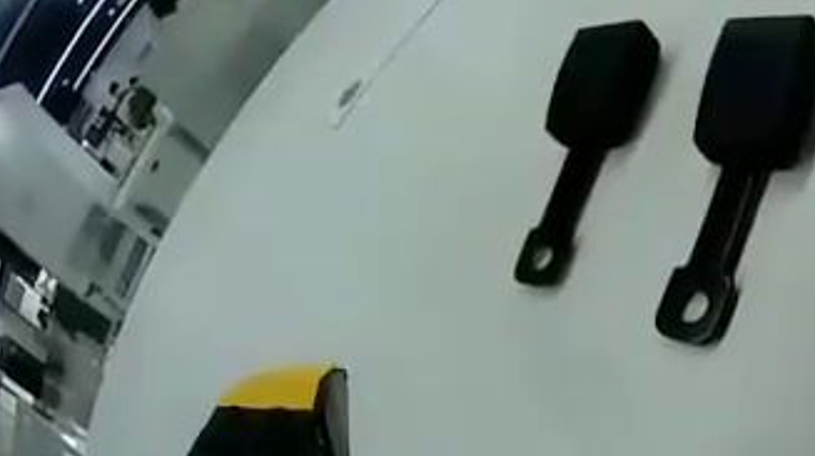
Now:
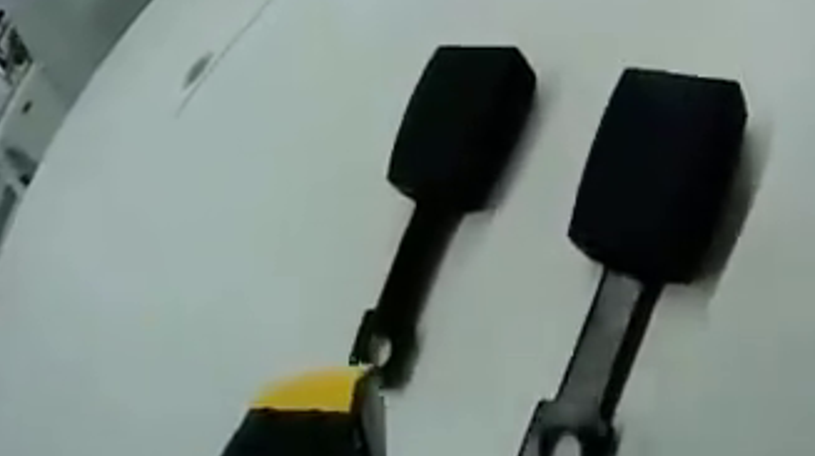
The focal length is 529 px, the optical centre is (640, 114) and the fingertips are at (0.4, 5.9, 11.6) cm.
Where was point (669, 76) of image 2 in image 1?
[760, 19]
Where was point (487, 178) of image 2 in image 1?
[626, 124]
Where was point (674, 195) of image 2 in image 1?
[770, 100]
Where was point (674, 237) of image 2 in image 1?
[776, 132]
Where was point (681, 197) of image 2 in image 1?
[776, 100]
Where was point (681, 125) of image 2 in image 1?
[774, 54]
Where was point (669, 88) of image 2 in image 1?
[761, 28]
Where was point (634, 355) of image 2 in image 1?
[749, 228]
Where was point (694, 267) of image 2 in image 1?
[794, 155]
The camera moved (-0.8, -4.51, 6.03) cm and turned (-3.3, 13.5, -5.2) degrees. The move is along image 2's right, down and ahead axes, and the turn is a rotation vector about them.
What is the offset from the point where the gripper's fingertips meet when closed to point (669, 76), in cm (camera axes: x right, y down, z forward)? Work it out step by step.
Same point in image 1: (760, 19)
Lens distortion: small
Corrected for the turn = (760, 19) rotated by (3.3, -13.5, 5.2) degrees = (643, -4)
Shift in y = -4 - 76 = -80 px
Pixels from centre = -4 - 114 = -118 px
Depth = (focal length * move down - pixels from centre * move ahead) / shift = (529 * (-4.51) - (-118) * 6.03) / (-80) = (-2385.79 - (-711.54)) / (-80) = -1674.25 / (-80) = 20.9 cm
Right of the camera = (x - centre x) * depth / focal length = (669 - 640) * 20.9 / 529 = 1.1 cm
Down from the camera = (y - centre y) * depth / focal length = (76 - 114) * 20.9 / 529 = -1.5 cm
From the fingertips = (right, down, depth) - fingertips = (1.1, -1.5, 20.9) - (0.4, 5.9, 11.6) = (0.7, -7.4, 9.3) cm
Between the fingers? no
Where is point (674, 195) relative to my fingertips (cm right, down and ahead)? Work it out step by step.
Same point in image 1: (770, 100)
Lens distortion: small
Corrected for the turn = (770, 100) rotated by (3.3, -13.5, 5.2) degrees = (645, 76)
Shift in y = 76 - 195 = -119 px
Pixels from centre = 76 - 114 = -38 px
Depth = (focal length * move down - pixels from centre * move ahead) / shift = (529 * (-4.51) - (-38) * 6.03) / (-119) = (-2385.79 - (-229.14)) / (-119) = -2156.65 / (-119) = 18.1 cm
Right of the camera = (x - centre x) * depth / focal length = (674 - 640) * 18.1 / 529 = 1.2 cm
Down from the camera = (y - centre y) * depth / focal length = (195 - 114) * 18.1 / 529 = 2.8 cm
From the fingertips = (right, down, depth) - fingertips = (1.2, 2.8, 18.1) - (0.4, 5.9, 11.6) = (0.8, -3.1, 6.5) cm
Between the fingers? no
